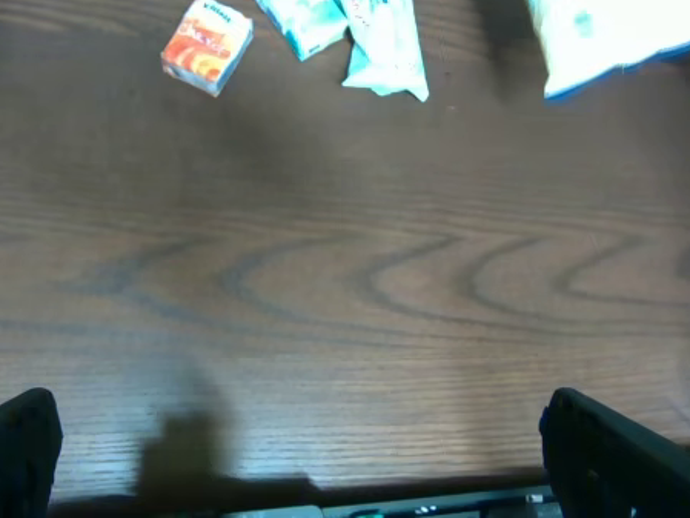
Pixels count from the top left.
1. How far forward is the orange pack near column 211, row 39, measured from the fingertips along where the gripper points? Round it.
About 15 in along the axis.
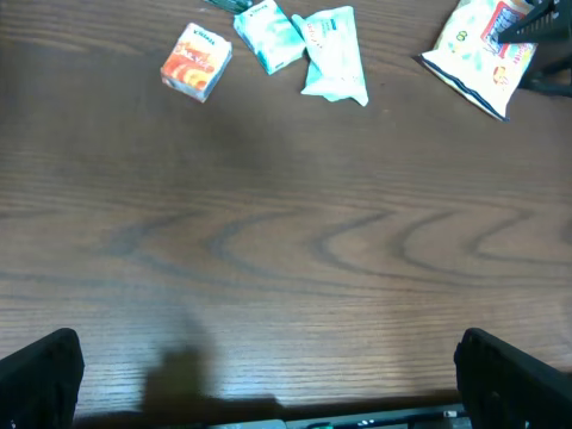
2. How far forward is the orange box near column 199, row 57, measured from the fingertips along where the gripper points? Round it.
About 15 in along the axis.
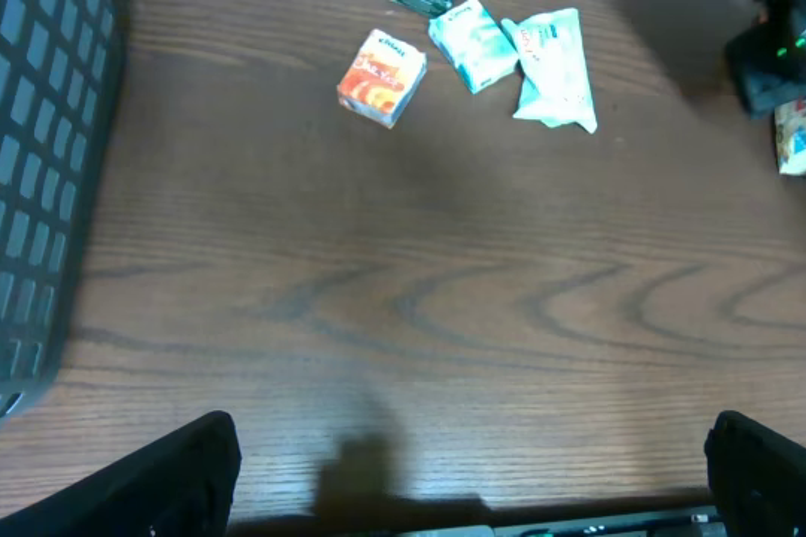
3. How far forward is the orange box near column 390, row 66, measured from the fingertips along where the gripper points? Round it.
About 15 in along the axis.
